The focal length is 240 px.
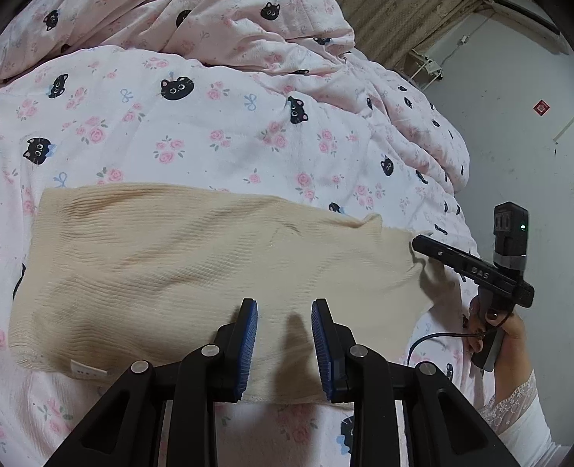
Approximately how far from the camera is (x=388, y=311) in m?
0.189

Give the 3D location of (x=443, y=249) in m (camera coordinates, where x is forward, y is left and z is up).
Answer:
(0.232, -0.183, -0.016)

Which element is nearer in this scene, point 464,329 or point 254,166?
point 254,166

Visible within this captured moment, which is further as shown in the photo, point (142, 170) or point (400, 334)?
point (400, 334)

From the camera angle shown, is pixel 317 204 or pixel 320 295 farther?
pixel 317 204

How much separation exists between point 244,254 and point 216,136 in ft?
0.358

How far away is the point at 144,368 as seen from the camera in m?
0.059

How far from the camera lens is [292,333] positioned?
134 millimetres

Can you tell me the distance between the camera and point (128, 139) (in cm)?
14.2

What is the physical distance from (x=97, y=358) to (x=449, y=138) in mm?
773

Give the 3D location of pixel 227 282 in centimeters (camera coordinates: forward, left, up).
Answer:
(13.4, 3.5, -2.9)

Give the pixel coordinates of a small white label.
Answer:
(88, 370)

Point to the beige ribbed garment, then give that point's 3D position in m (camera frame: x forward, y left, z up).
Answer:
(188, 264), at (0.123, 0.055, -0.017)

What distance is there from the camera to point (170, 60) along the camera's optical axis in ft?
0.570

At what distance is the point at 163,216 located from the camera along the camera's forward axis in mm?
126

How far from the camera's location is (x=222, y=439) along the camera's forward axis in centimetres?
8.1

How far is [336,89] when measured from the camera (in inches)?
11.21

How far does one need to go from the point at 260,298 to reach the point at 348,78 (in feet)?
1.073

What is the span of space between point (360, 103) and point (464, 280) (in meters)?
0.377
